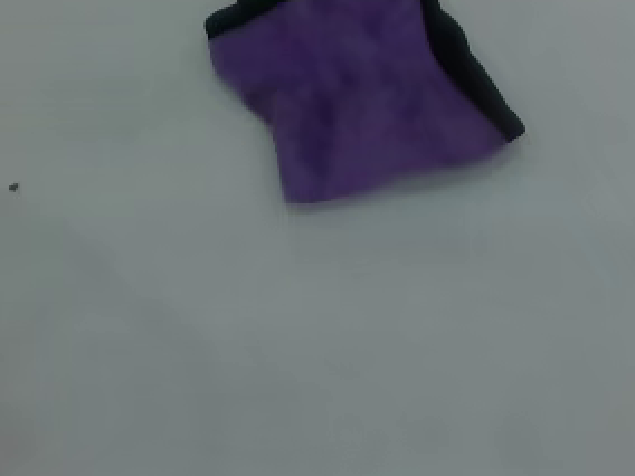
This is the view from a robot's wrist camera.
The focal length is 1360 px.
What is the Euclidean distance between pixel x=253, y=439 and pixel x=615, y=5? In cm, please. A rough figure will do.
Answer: 27 cm
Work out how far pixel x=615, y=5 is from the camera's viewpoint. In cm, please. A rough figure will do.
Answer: 63 cm
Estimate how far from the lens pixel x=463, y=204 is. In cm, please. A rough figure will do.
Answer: 57 cm
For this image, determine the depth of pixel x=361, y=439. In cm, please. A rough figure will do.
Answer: 51 cm
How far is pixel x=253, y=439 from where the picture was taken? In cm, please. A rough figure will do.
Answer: 51 cm
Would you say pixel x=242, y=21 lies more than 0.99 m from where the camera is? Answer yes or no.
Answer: no
